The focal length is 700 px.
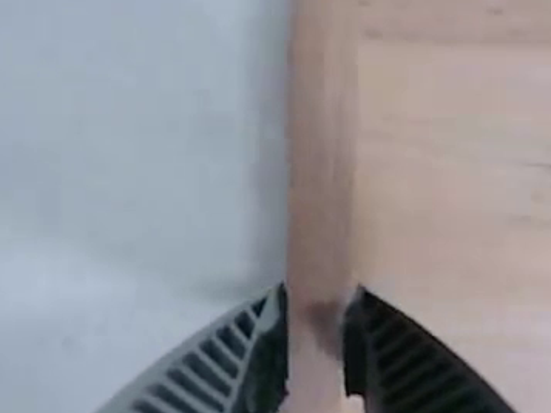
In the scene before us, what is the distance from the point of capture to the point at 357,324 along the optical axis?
0.373 feet

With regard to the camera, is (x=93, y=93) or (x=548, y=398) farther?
(x=548, y=398)

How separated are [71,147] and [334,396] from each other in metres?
0.062

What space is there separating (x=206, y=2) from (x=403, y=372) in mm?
61

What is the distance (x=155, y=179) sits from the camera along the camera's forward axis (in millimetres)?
112

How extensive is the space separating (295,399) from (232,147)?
4.9 centimetres

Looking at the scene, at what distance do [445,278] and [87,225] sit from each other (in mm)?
60

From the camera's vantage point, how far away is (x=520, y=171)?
0.107 meters

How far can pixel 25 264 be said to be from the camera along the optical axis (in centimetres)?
12.1

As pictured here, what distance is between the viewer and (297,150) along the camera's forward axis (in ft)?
0.350

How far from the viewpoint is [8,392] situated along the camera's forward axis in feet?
0.438

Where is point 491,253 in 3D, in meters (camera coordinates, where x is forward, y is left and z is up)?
(0.115, -0.036, -0.008)

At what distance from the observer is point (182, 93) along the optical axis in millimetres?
105

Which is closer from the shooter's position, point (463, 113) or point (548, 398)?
point (463, 113)

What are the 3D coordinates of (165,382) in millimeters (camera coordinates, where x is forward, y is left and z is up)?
(100, 15, -25)

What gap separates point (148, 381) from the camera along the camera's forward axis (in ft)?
0.328

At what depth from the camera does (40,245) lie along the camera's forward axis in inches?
4.67

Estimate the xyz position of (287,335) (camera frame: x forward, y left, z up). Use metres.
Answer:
(0.120, -0.002, -0.022)

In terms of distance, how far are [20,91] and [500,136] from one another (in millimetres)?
72
